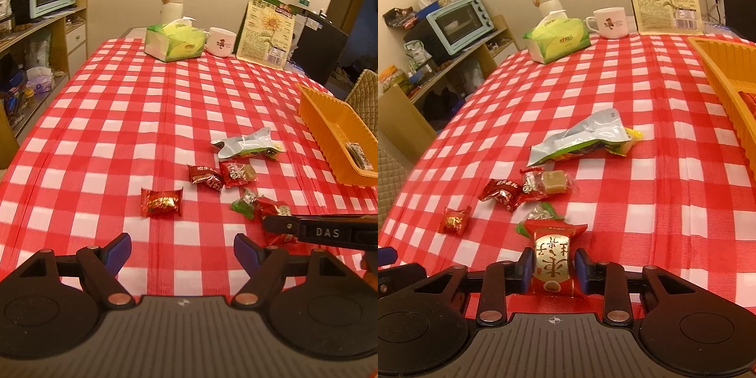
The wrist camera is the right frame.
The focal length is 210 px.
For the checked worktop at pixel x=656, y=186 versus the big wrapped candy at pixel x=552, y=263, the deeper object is the checked worktop.
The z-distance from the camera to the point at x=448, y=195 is 10.7 in.
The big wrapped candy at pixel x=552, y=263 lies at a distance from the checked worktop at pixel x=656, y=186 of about 4.7 in.
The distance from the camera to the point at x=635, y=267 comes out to 6.0 in.
